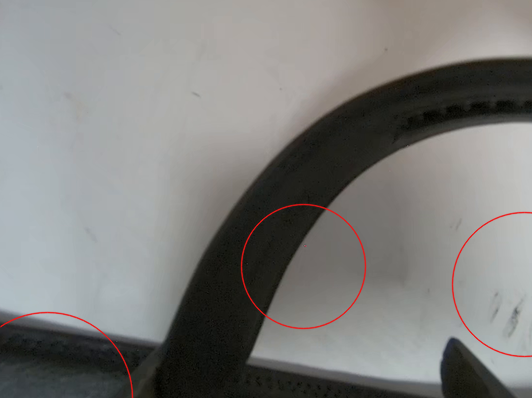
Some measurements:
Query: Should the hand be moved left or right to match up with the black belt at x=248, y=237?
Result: left
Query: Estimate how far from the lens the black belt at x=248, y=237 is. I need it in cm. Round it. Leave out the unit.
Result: 10
